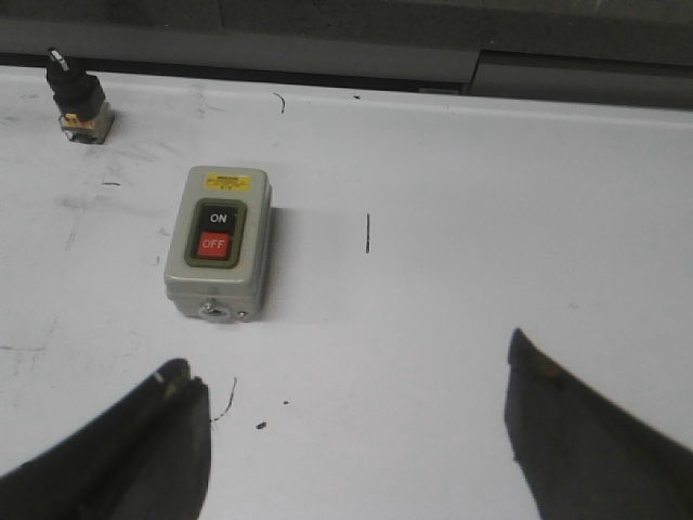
The scene depth at the point at [53, 468] is 7.3 cm.
From the camera's viewpoint, the farther of the point at [682, 354] and the point at [161, 50] is the point at [161, 50].
The point at [682, 354] and the point at [586, 237] are 10.5 cm apart.
